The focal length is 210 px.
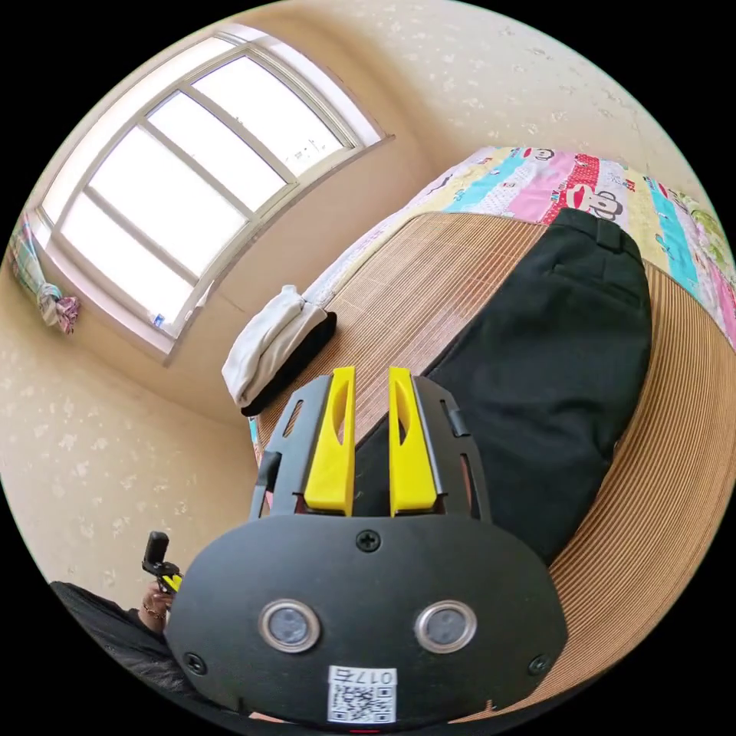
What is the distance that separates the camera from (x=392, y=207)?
1110 millimetres

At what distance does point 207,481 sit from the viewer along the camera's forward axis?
90.2 cm

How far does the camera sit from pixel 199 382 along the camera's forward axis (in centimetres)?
112.7

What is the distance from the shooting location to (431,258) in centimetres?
40.5

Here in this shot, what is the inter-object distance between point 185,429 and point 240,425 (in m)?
0.449

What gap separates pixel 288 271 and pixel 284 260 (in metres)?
0.070

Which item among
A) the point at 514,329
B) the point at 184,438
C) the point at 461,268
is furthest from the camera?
the point at 184,438

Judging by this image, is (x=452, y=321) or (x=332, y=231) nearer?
(x=452, y=321)

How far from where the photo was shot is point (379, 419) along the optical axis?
1.016 feet

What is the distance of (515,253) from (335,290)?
1.480 ft

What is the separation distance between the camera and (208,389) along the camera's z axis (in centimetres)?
118.1

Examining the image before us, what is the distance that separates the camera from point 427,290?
0.371 meters

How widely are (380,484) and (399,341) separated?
22.5 cm

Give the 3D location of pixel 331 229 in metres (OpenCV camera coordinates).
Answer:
(-0.214, -0.852, 1.059)

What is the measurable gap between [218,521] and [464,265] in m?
1.378

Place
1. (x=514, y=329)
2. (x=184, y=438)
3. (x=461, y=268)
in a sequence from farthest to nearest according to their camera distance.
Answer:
(x=184, y=438)
(x=461, y=268)
(x=514, y=329)

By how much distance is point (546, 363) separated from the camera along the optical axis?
201 millimetres

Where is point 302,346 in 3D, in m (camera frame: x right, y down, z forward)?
(-0.145, -0.069, 0.454)

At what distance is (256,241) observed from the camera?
913 millimetres

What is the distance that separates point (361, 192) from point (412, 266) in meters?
1.027

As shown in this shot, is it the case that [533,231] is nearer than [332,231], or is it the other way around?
[533,231]

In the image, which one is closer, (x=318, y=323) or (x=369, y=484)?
(x=369, y=484)

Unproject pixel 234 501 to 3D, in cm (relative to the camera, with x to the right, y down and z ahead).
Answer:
(-76.0, 69.6, 95.3)
